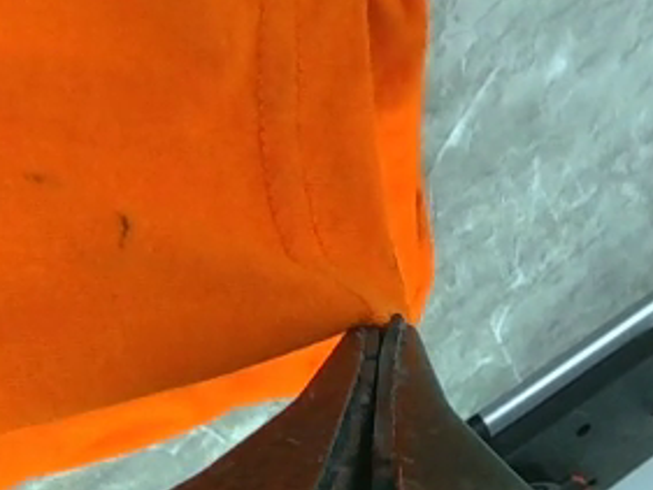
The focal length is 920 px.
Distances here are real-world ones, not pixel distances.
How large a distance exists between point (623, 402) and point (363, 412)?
242 millimetres

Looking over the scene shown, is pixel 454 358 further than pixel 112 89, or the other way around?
pixel 454 358

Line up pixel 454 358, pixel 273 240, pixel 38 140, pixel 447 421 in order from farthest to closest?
pixel 454 358, pixel 273 240, pixel 38 140, pixel 447 421

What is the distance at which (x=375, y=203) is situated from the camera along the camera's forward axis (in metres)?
0.19

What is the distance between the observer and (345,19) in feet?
0.56

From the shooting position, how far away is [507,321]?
27.1cm

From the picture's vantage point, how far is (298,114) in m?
0.18

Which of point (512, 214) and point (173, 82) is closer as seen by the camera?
point (173, 82)

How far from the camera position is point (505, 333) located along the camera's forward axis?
0.899 feet

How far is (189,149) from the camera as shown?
179 mm

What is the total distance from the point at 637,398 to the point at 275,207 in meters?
0.19

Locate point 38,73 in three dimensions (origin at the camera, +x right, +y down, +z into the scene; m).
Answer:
(-0.050, -0.030, 0.163)

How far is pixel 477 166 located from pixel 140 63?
93mm

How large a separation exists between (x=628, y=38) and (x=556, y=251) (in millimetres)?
67

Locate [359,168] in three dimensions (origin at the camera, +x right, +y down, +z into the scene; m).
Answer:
(0.007, -0.015, 0.184)

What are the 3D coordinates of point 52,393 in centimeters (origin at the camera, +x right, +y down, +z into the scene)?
(-5.4, 3.0, 18.8)

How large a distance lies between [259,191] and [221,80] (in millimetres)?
24

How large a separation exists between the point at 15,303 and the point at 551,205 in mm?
142

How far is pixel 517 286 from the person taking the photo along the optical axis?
10.39 inches

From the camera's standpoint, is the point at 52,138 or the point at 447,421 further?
the point at 52,138

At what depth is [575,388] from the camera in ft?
1.01

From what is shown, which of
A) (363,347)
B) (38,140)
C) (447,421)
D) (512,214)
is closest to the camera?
(447,421)

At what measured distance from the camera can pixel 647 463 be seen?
373mm
